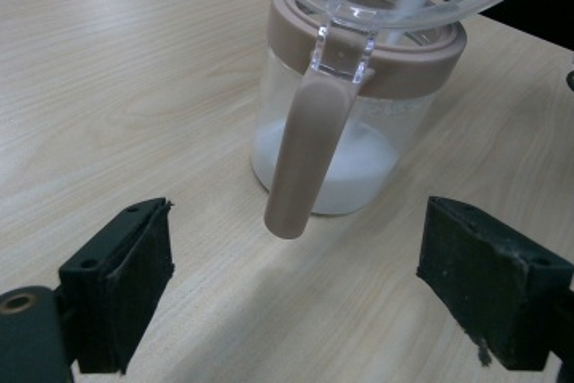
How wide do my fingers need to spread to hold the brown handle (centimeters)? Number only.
1.7
